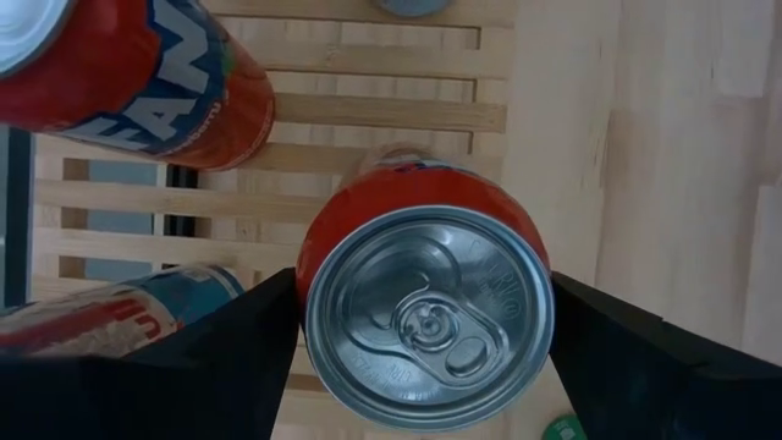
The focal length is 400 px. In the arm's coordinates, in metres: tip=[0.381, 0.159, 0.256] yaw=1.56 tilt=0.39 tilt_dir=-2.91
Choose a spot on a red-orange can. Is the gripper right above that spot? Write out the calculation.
Red-orange can: at (424, 285)
Spot straight below the gripper: (430, 293)
Gap right in the image: about -0.001 m
Gap up in the image: about 0.004 m
Image right, in the arm's axes = (cos(yaw), sin(yaw)) = (cos(1.56), sin(1.56)) = (0.011, 1.000)
Image up, in the arm's axes = (-sin(yaw), cos(yaw)) = (-1.000, 0.011)
Move = gap right * image right + gap up * image up = -0.001 * (0.011, 1.000) + 0.004 * (-1.000, 0.011) = (-0.004, -0.001) m
Target = tip + move = (0.381, 0.159) + (-0.004, -0.001) = (0.377, 0.158) m
Distance to move = sqrt((-0.004)^2 + (-0.001)^2) = 0.004 m
Lined up (within 0.02 m)? 0.004 < 0.02, so yes
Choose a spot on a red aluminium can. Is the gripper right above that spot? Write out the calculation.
Red aluminium can: at (131, 78)
Spot straight below the gripper: (430, 293)
Gap right in the image: about -0.081 m
Gap up in the image: about 0.058 m
Image right, in the arm's axes = (cos(yaw), sin(yaw)) = (cos(1.56), sin(1.56)) = (0.011, 1.000)
Image up, in the arm's axes = (-sin(yaw), cos(yaw)) = (-1.000, 0.011)
Move = gap right * image right + gap up * image up = -0.081 * (0.011, 1.000) + 0.058 * (-1.000, 0.011) = (-0.059, -0.080) m
Target = tip + move = (0.381, 0.159) + (-0.059, -0.080) = (0.322, 0.079) m
Distance to move = sqrt((-0.059)^2 + (-0.080)^2) = 0.099 m
Lined up (within 0.02 m)? 0.099 >= 0.02, so no
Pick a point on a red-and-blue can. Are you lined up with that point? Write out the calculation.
Red-and-blue can: at (110, 319)
Spot straight below the gripper: (430, 293)
Gap right in the image: about -0.100 m
Gap up in the image: about -0.011 m
Image right, in the arm's axes = (cos(yaw), sin(yaw)) = (cos(1.56), sin(1.56)) = (0.011, 1.000)
Image up, in the arm's axes = (-sin(yaw), cos(yaw)) = (-1.000, 0.011)
Move = gap right * image right + gap up * image up = -0.100 * (0.011, 1.000) + (-0.011) * (-1.000, 0.011) = (0.010, -0.100) m
Target = tip + move = (0.381, 0.159) + (0.010, -0.100) = (0.391, 0.059) m
Distance to move = sqrt(0.010^2 + (-0.100)^2) = 0.100 m
Lined up (within 0.02 m)? 0.100 >= 0.02, so no
